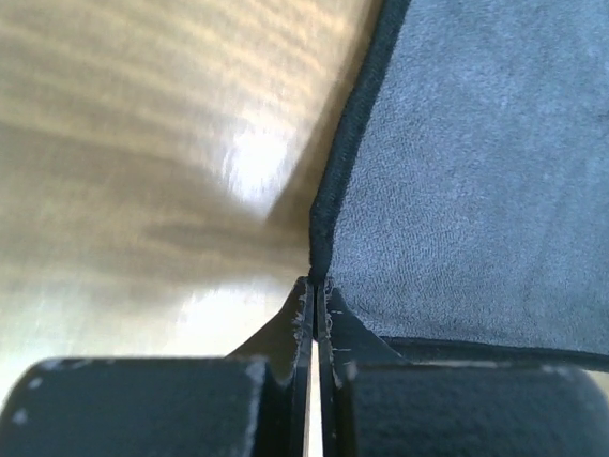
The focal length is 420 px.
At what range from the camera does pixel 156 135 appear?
0.12 meters

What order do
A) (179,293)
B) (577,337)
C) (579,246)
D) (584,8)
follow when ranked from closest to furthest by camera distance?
1. (179,293)
2. (584,8)
3. (579,246)
4. (577,337)

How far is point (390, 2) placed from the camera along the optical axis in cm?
14.0

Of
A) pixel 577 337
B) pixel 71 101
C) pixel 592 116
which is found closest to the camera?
pixel 71 101

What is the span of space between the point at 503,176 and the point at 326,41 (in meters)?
0.10

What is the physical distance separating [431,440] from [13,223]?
0.12m

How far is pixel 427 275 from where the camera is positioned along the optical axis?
180 mm

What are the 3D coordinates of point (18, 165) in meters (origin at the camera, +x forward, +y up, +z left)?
(0.113, 0.017, 0.075)

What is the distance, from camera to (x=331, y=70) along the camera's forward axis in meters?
0.14

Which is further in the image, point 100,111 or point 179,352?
point 179,352

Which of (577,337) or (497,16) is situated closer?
(497,16)

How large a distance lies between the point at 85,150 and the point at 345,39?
88 millimetres

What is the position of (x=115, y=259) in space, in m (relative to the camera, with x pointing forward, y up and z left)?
(0.132, -0.009, 0.059)

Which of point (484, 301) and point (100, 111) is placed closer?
point (100, 111)

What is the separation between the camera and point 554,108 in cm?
18.1

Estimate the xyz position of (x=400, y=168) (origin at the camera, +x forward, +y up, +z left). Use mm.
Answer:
(160, 24, -37)

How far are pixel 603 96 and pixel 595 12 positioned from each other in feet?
0.12

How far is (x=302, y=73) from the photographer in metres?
0.14

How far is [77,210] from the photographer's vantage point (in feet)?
0.40

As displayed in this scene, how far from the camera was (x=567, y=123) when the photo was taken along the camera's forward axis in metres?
0.19

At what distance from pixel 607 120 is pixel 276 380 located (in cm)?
22.5

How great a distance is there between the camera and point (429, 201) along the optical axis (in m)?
0.17

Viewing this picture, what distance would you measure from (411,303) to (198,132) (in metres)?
0.11
